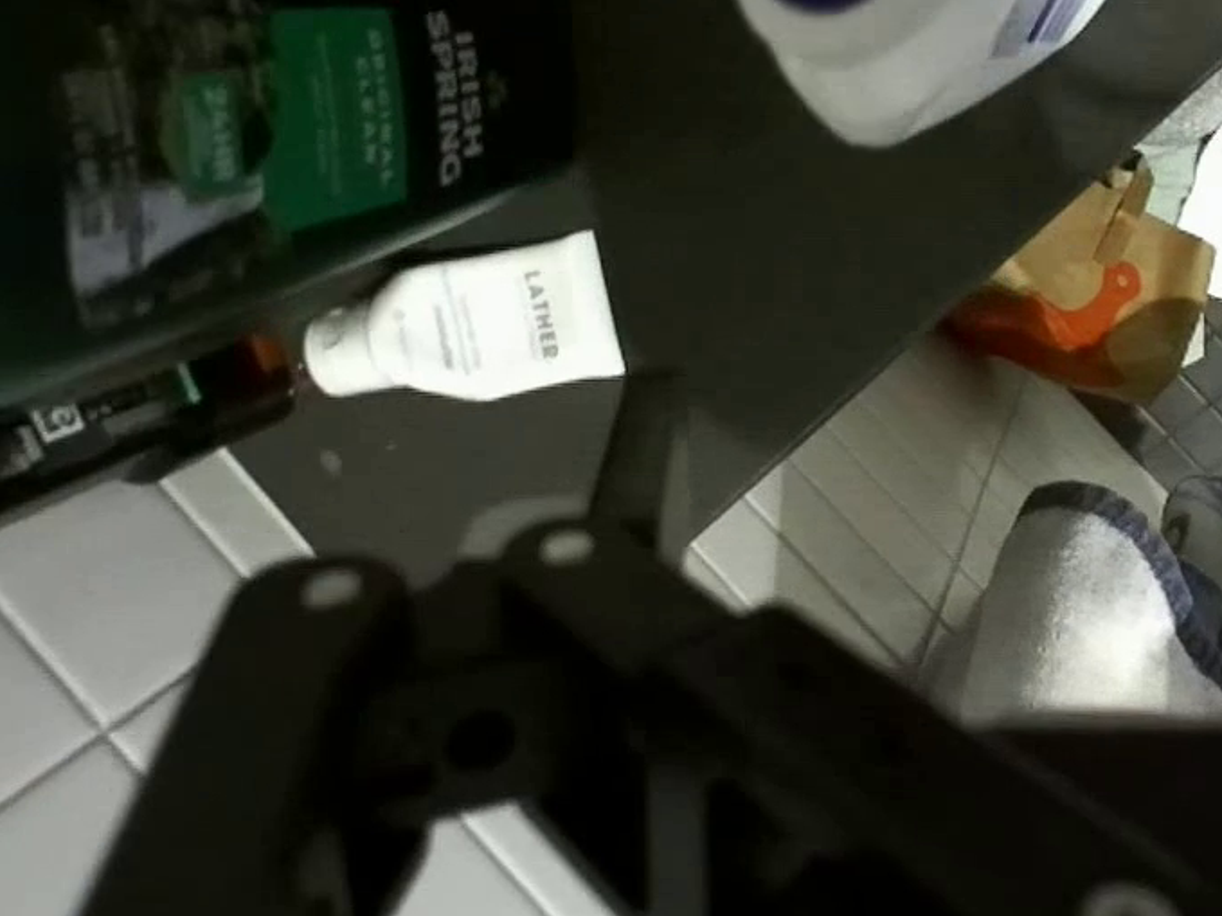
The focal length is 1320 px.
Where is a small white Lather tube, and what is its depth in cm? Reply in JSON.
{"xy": [477, 323], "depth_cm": 42.8}
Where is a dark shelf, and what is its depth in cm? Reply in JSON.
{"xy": [769, 252], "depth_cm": 40.6}
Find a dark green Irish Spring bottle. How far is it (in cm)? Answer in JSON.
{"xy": [139, 126], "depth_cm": 22.9}
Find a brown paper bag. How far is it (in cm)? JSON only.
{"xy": [1111, 306], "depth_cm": 105.4}
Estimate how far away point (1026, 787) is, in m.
0.078
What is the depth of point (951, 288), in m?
0.392
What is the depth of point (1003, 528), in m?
0.985
